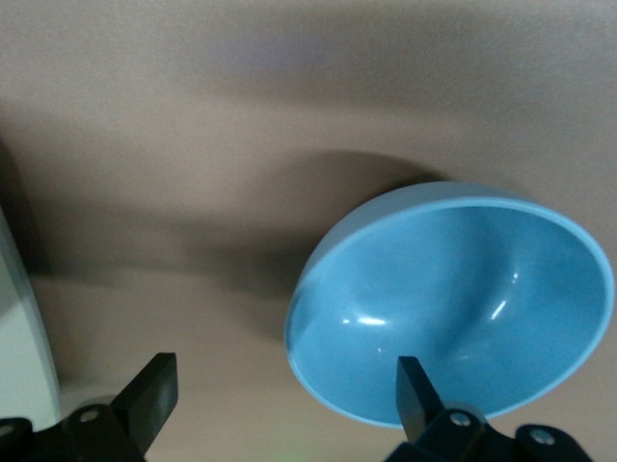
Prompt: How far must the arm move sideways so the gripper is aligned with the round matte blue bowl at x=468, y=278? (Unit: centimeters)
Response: Right by 9.6 cm.

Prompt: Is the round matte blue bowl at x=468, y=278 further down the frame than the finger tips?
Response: No.

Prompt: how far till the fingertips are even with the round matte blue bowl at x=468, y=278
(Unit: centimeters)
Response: 4.3 cm.

